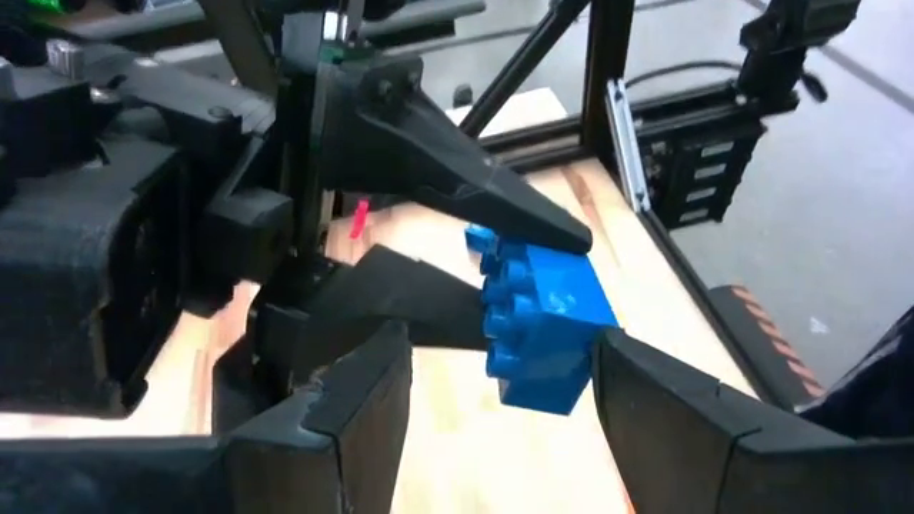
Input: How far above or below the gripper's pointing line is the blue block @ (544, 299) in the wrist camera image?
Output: 0.4 in up
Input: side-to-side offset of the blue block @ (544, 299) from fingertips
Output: 0.4 in to the right
